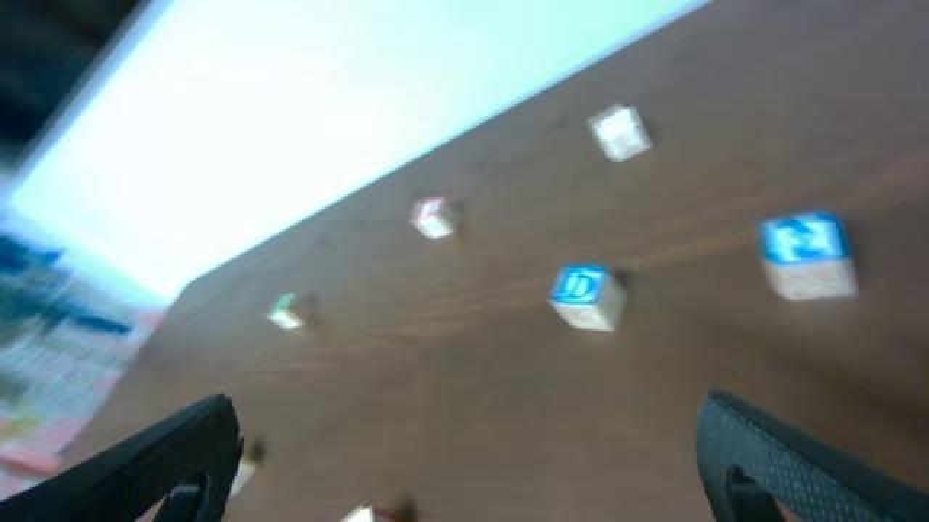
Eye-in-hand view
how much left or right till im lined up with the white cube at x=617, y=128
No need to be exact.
Right 5 inches
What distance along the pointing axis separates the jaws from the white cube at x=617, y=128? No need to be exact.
13 inches
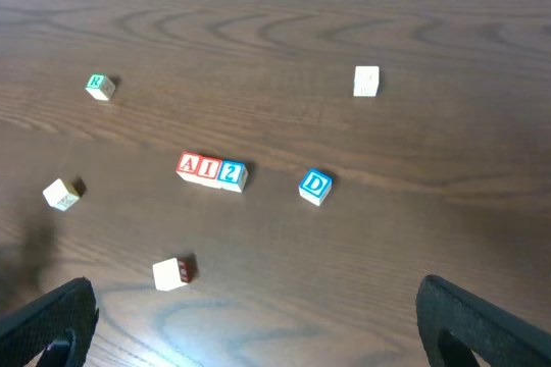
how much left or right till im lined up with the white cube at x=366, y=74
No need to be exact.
Right 6 inches
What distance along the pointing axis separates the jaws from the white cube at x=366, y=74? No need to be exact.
16 inches
